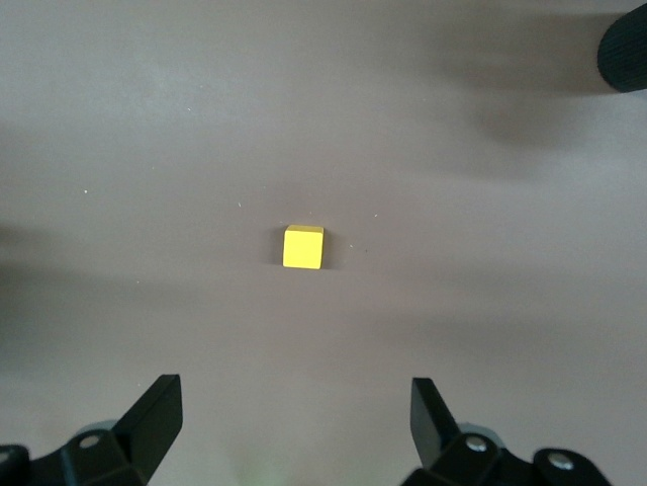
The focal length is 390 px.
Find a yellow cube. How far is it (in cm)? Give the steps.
Location: (304, 240)
Opposite edges: (301, 267), (304, 225)
Apparent span = sqrt((304 - 301)^2 + (267 - 225)^2) = 42 px
Actual span: about 5.6 cm
Depth = focal length * actual span / apparent span = 390 * 5.6 / 42 = 52.0 cm
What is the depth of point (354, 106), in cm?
52.2
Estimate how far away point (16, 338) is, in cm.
60.5
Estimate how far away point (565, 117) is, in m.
0.519
